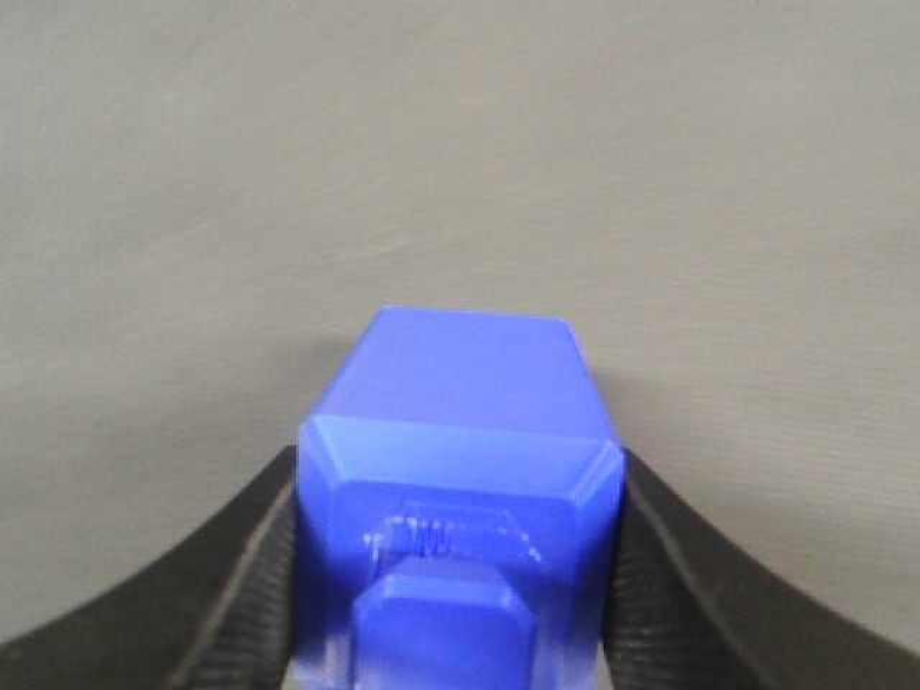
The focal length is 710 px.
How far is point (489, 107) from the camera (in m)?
0.23
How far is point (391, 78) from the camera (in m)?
0.24
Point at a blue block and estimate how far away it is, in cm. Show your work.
Pixel: (462, 467)
Edges: (297, 497), (619, 502)
Apparent size = sqrt((619 - 297)**2 + (502 - 497)**2) = 322 px
Physical size ~ 4.6 cm
Depth = focal length * physical size / apparent size = 710 * 4.6 / 322 = 10.1 cm
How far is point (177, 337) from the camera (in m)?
0.24
